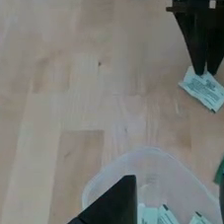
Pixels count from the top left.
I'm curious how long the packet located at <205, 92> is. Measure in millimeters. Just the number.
56
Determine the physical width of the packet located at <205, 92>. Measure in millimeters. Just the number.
33
